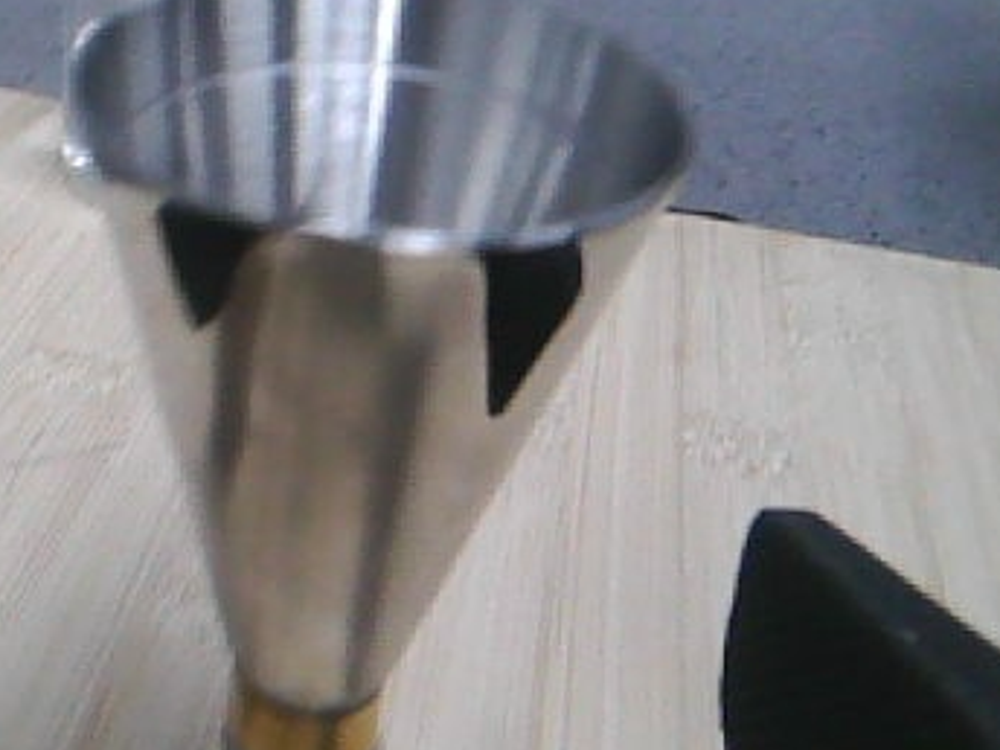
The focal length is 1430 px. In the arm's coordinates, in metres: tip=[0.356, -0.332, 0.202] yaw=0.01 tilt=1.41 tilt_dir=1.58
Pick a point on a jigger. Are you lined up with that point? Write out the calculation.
Jigger: at (379, 178)
Where the gripper would land, going straight down: (296, 599)
Offset right in the picture ~ 0.007 m
Offset up in the picture ~ 0.028 m
Picture right, in the arm's axes = (cos(yaw), sin(yaw)) = (cos(0.01), sin(0.01)) = (1.000, 0.010)
Picture up, in the arm's axes = (-sin(yaw), cos(yaw)) = (-0.010, 1.000)
Move = offset right * picture right + offset up * picture up = 0.007 * (1.000, 0.010) + 0.028 * (-0.010, 1.000) = (0.007, 0.028) m
Goal = tip + move = (0.356, -0.332) + (0.007, 0.028) = (0.363, -0.304) m
Length of the move = sqrt(0.007**2 + 0.028**2) = 0.029 m
Lined up (within 0.02 m)? 0.029 >= 0.02, so no
